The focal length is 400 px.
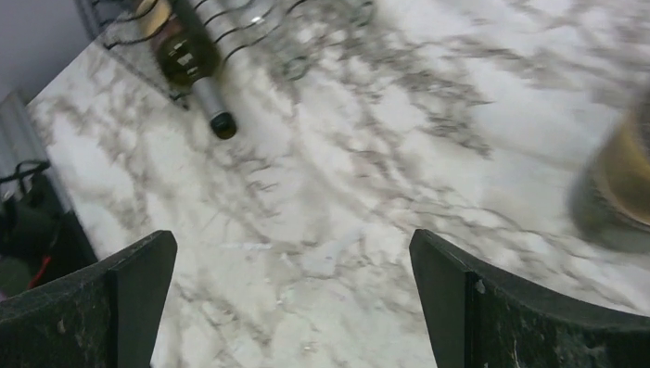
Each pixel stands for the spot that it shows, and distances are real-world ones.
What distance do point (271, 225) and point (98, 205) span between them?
243mm

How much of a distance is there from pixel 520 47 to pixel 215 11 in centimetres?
37.7

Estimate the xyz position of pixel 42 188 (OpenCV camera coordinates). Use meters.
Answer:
(-0.381, 0.006, 0.522)

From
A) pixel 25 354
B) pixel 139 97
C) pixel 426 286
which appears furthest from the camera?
pixel 139 97

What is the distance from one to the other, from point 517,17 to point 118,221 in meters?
0.491

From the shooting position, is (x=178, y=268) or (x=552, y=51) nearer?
(x=552, y=51)

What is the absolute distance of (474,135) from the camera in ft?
1.237

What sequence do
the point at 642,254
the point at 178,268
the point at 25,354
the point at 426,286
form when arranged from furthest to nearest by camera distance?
1. the point at 178,268
2. the point at 642,254
3. the point at 426,286
4. the point at 25,354

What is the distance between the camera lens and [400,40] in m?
0.436

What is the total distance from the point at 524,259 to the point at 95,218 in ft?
1.546

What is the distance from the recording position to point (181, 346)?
15.49 inches

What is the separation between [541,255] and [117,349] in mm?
321

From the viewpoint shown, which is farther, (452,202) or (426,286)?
(452,202)

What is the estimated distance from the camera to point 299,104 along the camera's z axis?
0.448 m

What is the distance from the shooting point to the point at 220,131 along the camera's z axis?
0.401 metres

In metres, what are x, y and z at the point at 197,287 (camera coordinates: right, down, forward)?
(-0.132, 0.107, 0.410)

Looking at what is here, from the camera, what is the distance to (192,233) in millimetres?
433

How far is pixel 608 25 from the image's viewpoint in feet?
1.232

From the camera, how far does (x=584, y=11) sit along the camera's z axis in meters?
0.387

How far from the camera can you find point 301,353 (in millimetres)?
357

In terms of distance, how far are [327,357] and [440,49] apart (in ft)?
1.047

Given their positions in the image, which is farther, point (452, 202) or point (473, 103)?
point (473, 103)

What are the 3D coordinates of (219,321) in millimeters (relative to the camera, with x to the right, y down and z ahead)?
(-104, 135, 390)
